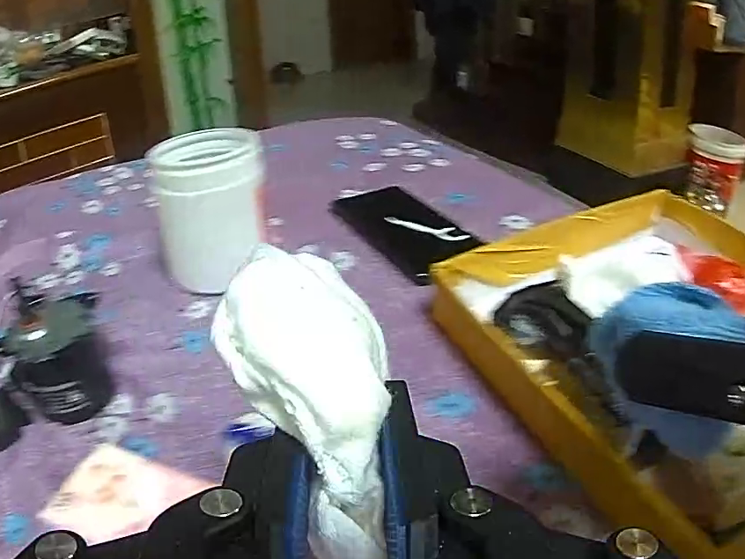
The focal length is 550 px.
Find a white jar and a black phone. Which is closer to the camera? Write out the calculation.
White jar: at (205, 178), depth ≈ 36.2 cm
Black phone: at (396, 222), depth ≈ 47.0 cm
Depths: 36.2 < 47.0
Answer: white jar
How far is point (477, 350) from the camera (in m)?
0.304
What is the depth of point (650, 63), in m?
1.775
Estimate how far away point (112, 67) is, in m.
1.083
